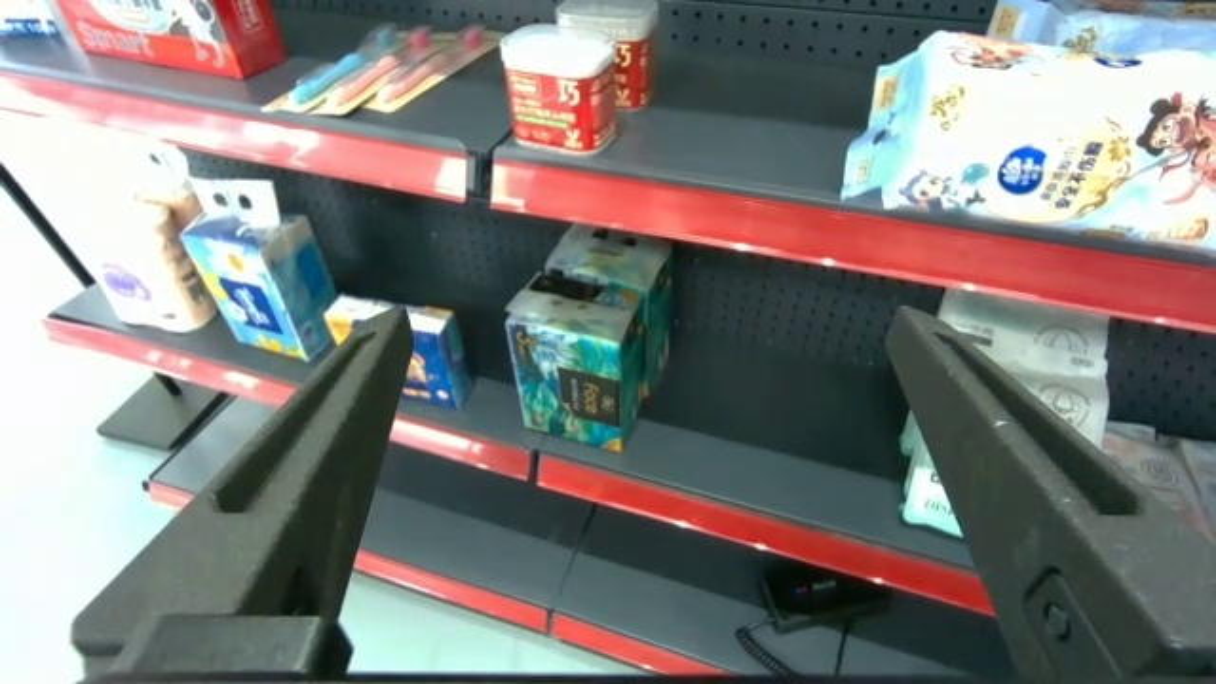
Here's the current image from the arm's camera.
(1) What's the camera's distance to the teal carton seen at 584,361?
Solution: 0.661m
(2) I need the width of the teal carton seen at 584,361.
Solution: 0.150m
